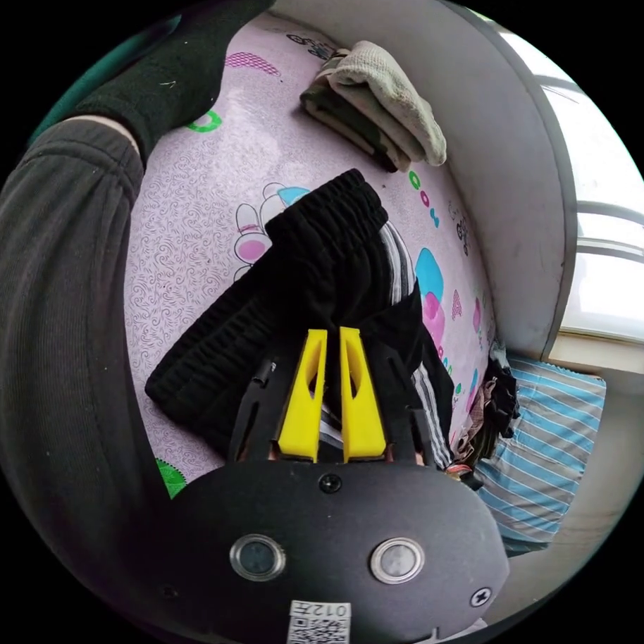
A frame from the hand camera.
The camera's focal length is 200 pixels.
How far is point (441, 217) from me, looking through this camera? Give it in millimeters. 525 mm
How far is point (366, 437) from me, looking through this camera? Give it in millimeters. 63 mm
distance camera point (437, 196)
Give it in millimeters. 515 mm
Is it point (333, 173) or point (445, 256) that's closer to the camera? point (333, 173)
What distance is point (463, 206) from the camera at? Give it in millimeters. 692 mm
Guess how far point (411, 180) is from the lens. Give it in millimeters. 417 mm
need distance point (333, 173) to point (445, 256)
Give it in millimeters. 454 mm
